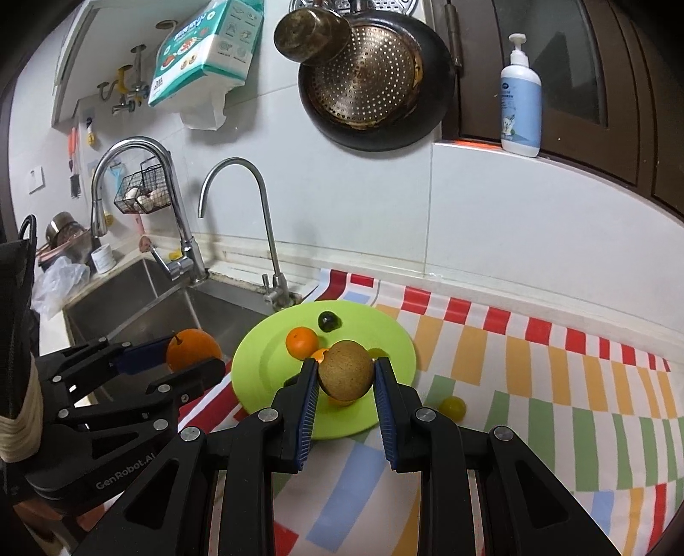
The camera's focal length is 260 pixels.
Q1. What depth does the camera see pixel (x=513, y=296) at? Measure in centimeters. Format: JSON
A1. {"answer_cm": 34.3}

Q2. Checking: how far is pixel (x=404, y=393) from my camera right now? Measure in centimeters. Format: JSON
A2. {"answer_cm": 8.6}

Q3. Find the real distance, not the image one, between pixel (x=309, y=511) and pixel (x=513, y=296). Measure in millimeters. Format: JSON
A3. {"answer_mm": 381}

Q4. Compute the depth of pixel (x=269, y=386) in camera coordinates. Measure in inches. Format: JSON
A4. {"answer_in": 11.0}

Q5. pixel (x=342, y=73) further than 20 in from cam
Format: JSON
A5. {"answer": false}

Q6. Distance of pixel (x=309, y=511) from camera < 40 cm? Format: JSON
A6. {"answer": true}

